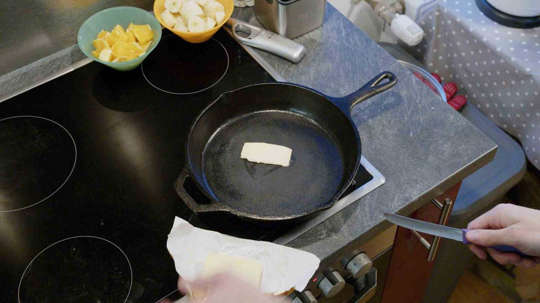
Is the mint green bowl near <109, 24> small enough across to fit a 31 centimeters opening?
Yes.
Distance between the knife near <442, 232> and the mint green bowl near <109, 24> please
70.3 centimeters.
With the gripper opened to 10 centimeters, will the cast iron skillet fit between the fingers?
No.
